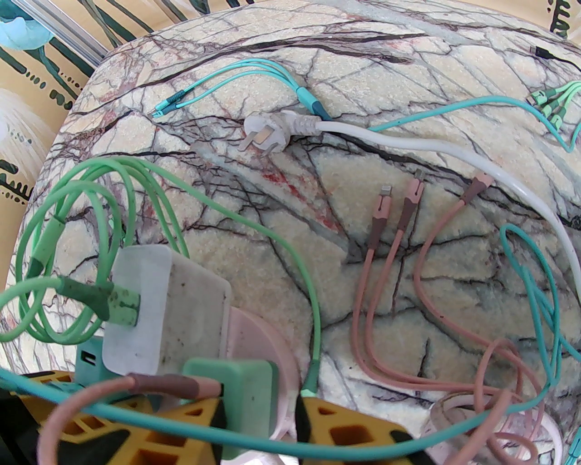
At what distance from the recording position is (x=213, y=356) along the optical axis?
0.411 ft

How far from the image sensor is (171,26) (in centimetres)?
35.7

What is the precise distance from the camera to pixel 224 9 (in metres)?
0.344

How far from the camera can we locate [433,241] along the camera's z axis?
0.149 meters

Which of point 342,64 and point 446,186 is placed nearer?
point 446,186

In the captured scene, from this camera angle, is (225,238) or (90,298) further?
(225,238)

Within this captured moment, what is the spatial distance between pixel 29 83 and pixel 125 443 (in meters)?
0.623

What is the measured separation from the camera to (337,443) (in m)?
0.065

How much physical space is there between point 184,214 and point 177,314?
12.6cm

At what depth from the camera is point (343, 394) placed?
14.5cm

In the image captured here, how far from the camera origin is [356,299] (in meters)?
0.159

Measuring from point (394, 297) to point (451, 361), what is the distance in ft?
0.166

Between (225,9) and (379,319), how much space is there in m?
0.415

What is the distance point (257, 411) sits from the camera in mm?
105

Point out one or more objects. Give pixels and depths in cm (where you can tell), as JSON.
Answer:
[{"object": "green adapter", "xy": [240, 391], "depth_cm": 9.6}, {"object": "pink cable", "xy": [362, 291]}, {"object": "white adapter", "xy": [168, 304], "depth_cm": 10.7}, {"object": "pink socket", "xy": [254, 336], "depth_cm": 13.5}]

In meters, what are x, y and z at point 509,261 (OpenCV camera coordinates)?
(0.138, 0.015, 0.126)

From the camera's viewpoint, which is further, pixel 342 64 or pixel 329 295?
pixel 342 64

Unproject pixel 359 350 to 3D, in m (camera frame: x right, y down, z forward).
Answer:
(0.052, 0.062, 0.149)
